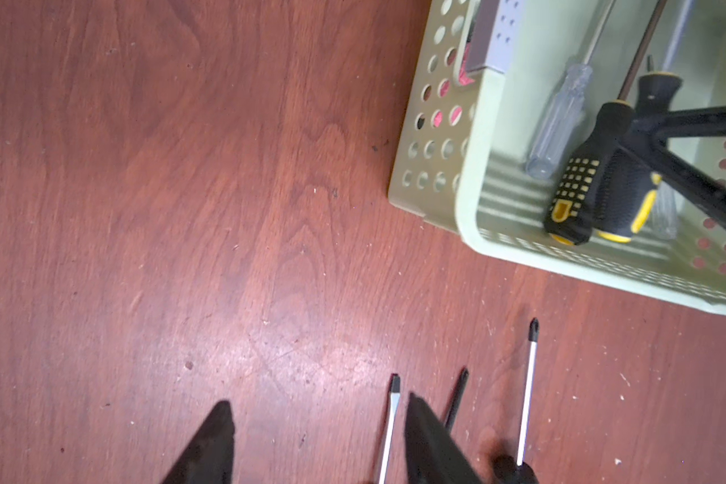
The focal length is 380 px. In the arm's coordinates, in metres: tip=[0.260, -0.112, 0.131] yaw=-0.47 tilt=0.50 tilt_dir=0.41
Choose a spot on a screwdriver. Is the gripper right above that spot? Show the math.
Screwdriver: pixel (567, 104)
Spot straight below the gripper: (252, 270)
Gap right in the image ≈ 0.212 m
Gap up in the image ≈ 0.091 m
Image right, in the arm's axes = (cos(yaw), sin(yaw)) = (cos(-0.47), sin(-0.47)) = (0.892, -0.453)
Image up, in the arm's axes = (-sin(yaw), cos(yaw)) = (0.453, 0.892)
Move = gap right · image right + gap up · image up = 0.212 · (0.892, -0.453) + 0.091 · (0.453, 0.892) = (0.230, -0.015) m
Goal = tip + move = (0.260, -0.112) + (0.230, -0.015) = (0.490, -0.127) m
Distance to move = √(0.230² + (-0.015)²) = 0.230 m
Lined up (within 0.02 m)? 0.230 ≥ 0.02, so no
